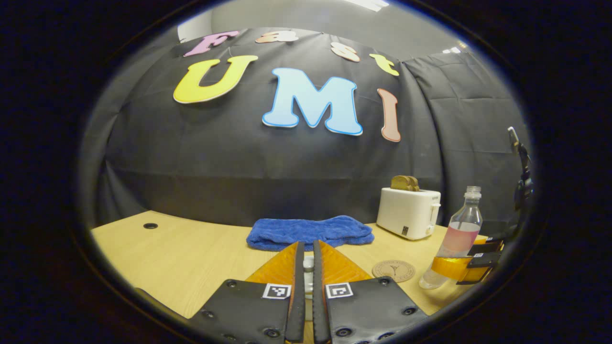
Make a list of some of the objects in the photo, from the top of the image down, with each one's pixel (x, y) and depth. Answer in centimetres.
1. blue letter M: [337, 92], 52.9 cm
2. white toaster: [410, 215], 35.9 cm
3. blue towel: [269, 234], 34.8 cm
4. round wooden coaster: [400, 271], 20.0 cm

